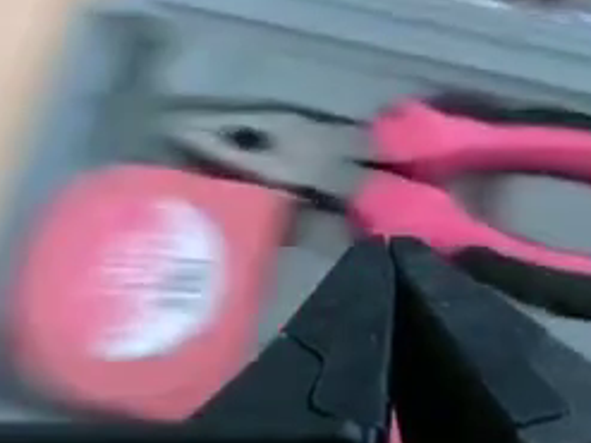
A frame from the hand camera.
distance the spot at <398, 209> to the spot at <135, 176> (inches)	3
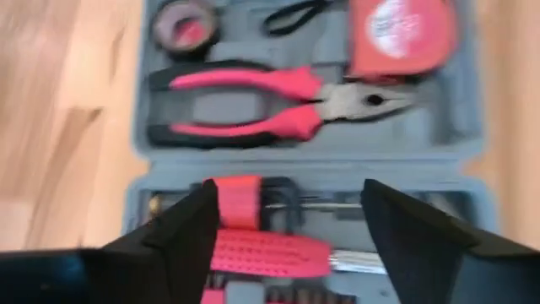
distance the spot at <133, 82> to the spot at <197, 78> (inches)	2
